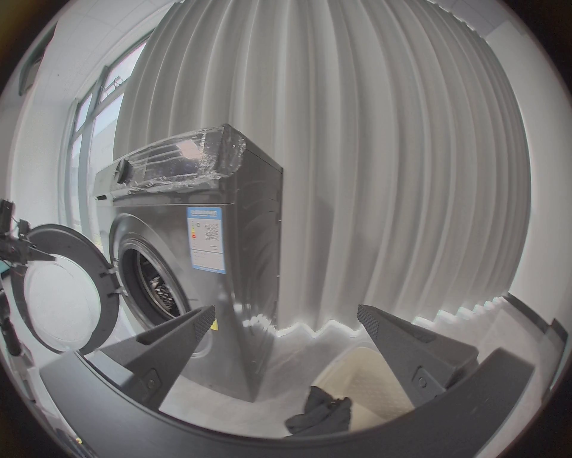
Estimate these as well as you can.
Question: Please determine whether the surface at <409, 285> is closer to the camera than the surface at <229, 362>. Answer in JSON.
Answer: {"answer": false}

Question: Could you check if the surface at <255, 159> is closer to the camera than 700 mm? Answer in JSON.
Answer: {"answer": true}

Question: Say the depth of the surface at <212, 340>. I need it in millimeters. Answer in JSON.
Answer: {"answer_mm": 290}

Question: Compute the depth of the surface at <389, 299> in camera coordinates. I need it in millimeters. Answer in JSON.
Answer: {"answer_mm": 672}

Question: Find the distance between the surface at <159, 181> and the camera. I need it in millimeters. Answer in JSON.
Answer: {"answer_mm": 213}

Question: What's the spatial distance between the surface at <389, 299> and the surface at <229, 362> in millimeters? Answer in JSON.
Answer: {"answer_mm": 777}

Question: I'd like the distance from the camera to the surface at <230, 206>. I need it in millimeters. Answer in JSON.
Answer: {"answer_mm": 226}

